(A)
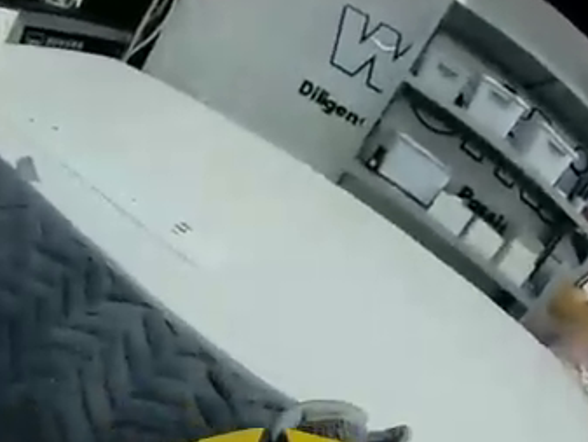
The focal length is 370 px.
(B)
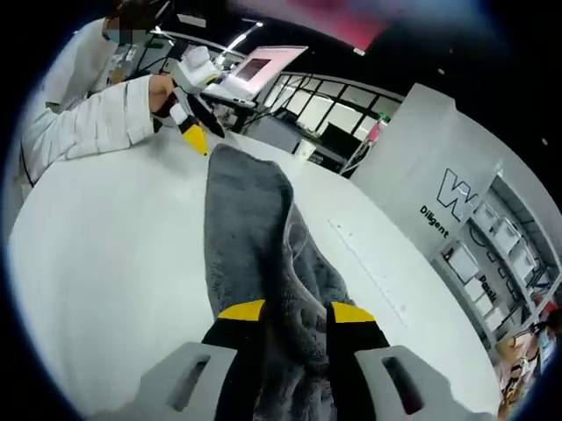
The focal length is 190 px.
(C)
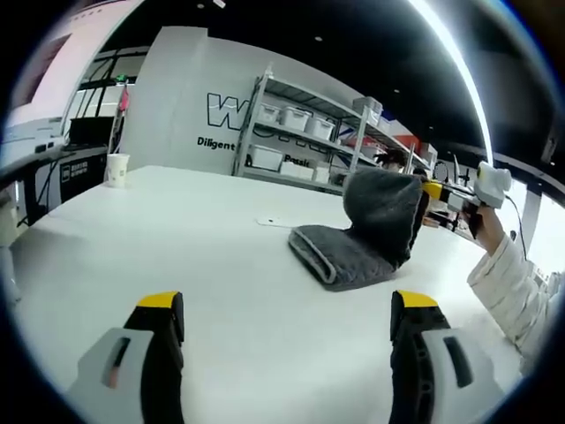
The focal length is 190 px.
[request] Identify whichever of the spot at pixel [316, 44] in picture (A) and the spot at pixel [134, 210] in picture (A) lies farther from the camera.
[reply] spot at pixel [316, 44] in picture (A)
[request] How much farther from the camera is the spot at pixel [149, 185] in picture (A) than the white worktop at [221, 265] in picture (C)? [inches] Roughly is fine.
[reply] 5
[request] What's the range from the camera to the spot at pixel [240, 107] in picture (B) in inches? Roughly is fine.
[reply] 18
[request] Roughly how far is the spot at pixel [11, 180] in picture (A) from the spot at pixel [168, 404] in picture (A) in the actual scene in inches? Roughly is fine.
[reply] 7
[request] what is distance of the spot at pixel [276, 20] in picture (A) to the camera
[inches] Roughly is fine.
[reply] 93
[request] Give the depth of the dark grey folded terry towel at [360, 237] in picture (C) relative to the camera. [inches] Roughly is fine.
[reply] 14
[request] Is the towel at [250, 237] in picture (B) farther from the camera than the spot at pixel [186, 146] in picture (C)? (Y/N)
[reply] N.
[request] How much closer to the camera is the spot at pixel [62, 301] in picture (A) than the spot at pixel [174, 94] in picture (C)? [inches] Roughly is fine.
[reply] 64
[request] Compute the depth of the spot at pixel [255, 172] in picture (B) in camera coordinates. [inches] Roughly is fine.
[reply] 15
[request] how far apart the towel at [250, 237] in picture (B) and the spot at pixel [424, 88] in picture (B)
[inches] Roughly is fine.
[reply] 129
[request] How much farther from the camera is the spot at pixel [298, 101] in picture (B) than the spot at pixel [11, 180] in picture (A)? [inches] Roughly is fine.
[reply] 180
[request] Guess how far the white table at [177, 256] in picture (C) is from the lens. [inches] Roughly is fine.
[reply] 8
